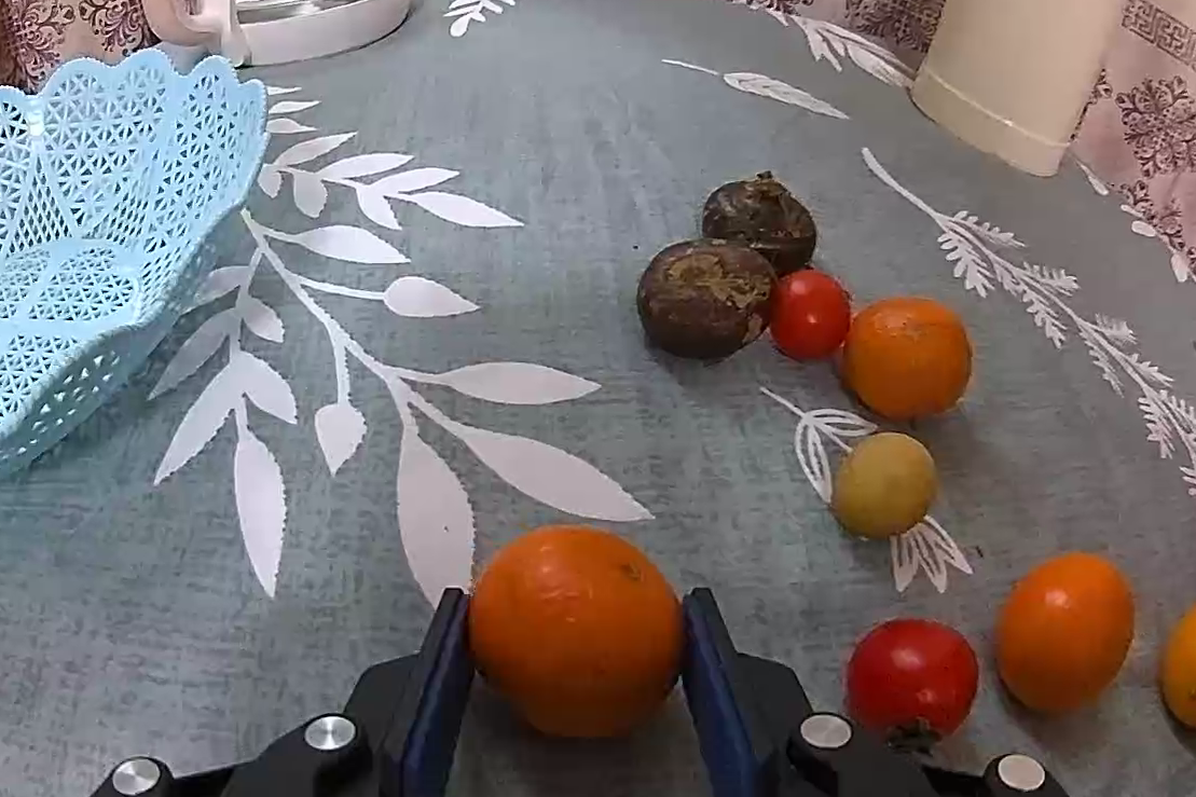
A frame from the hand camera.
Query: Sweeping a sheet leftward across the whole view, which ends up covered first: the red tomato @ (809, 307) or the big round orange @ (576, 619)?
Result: The red tomato.
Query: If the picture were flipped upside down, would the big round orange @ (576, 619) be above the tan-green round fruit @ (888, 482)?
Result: Yes.
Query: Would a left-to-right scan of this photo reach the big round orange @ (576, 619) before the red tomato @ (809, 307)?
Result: Yes.
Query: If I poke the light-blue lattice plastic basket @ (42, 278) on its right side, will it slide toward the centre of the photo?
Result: No.
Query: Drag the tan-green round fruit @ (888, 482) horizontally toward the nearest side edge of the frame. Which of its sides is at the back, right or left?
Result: Left.
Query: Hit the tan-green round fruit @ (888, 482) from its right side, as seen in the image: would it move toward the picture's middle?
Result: Yes.
